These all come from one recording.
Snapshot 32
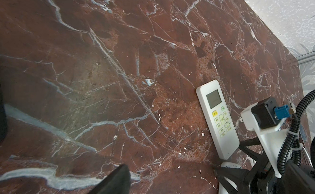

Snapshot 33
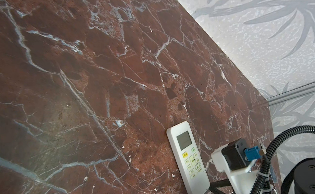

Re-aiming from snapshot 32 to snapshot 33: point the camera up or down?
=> up
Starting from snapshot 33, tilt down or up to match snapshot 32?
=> down
